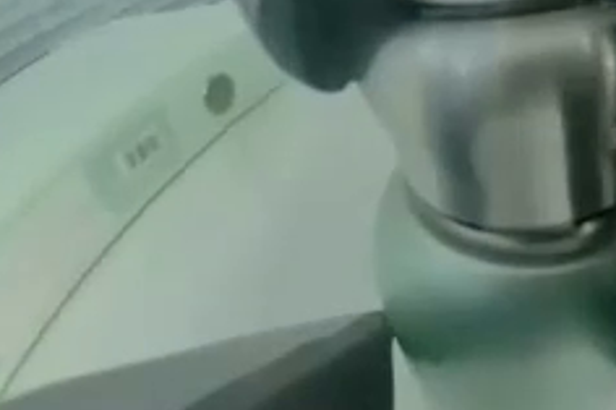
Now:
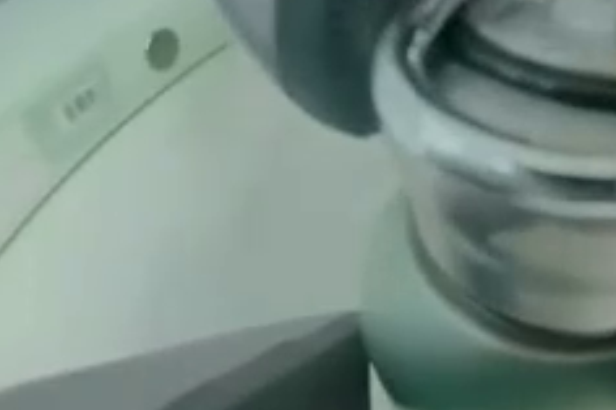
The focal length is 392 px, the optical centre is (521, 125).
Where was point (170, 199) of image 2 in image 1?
[244, 241]
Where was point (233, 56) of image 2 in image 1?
[287, 96]
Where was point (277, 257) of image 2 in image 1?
[363, 292]
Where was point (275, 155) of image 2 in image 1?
[345, 191]
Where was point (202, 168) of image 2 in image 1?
[272, 208]
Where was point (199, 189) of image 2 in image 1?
[273, 229]
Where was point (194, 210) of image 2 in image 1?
[270, 250]
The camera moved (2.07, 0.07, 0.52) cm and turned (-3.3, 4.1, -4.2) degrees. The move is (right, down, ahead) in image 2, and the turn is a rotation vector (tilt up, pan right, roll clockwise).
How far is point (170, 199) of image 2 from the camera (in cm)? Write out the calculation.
Same point in image 1: (244, 241)
Lens distortion: too large to triangulate
Estimated depth ≈ 15.6 cm
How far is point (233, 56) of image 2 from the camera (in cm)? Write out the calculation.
Same point in image 1: (287, 96)
Lens distortion: too large to triangulate
Estimated depth ≈ 25.7 cm
